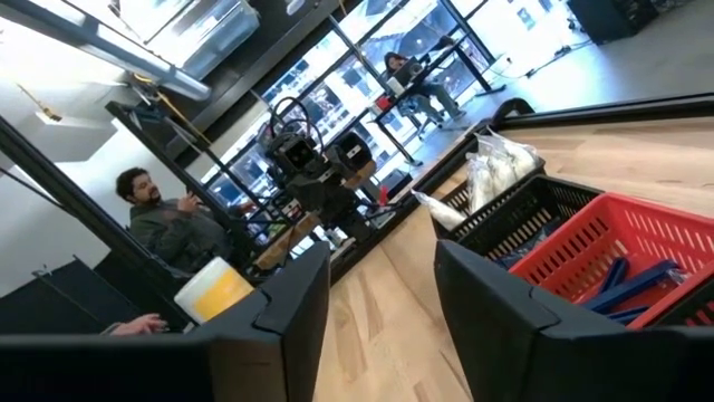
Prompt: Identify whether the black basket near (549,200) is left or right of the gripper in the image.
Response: Right.

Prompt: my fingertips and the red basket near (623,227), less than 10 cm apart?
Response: No.

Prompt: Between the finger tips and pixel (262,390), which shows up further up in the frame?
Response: The finger tips.

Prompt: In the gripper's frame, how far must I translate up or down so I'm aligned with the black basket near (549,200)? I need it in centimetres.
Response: Down 8.2 cm.

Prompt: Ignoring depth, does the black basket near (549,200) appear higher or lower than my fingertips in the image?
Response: Higher.

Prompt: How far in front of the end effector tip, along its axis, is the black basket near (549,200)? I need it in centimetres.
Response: 27.6 cm.

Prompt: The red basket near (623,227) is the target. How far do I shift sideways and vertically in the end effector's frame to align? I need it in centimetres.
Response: Right 20.4 cm and down 6.6 cm.

